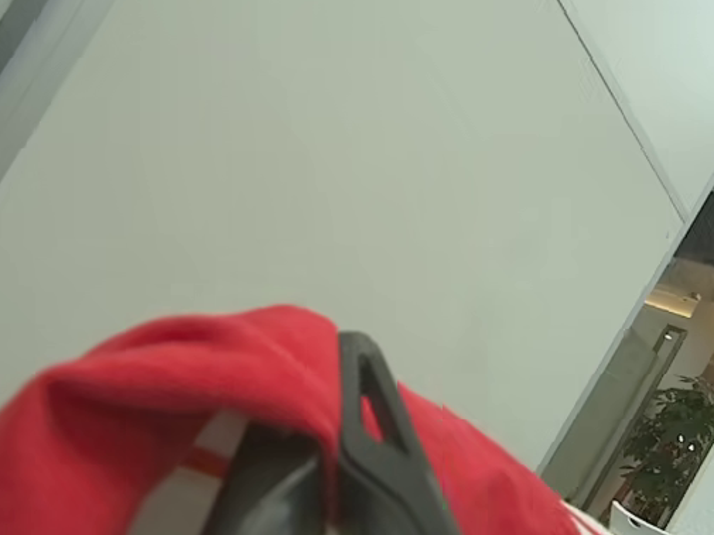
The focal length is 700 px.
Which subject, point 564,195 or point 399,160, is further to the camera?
point 564,195

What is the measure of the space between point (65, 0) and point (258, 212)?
241 mm

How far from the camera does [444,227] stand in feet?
2.704

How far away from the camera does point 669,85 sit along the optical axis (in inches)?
41.48

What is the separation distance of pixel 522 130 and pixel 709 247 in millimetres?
3410

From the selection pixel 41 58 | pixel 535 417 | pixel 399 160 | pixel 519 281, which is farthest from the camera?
pixel 535 417

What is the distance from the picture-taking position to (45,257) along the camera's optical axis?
0.532 meters

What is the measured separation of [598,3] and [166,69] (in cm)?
59.0

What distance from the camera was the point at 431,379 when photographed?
0.893 metres

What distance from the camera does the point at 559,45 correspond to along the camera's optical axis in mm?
861

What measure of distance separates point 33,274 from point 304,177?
0.264 m

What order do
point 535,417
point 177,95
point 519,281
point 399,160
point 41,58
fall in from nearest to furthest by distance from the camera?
point 41,58 < point 177,95 < point 399,160 < point 519,281 < point 535,417

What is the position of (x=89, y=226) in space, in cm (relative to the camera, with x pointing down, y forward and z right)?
(-3.3, 54.7, -21.6)

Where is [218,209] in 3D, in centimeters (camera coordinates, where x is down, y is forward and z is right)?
(-5.2, 61.9, -12.5)

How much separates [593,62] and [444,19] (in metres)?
0.282

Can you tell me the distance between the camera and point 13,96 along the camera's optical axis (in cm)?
48.7

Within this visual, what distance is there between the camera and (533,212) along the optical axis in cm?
92.6

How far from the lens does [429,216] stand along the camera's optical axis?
79.9 cm

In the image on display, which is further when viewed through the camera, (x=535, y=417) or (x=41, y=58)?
(x=535, y=417)

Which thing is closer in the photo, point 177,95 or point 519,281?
point 177,95

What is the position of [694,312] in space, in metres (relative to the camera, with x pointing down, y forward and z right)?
(0.242, 3.749, 1.769)

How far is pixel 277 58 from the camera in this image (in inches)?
24.11

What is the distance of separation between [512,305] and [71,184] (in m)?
0.624
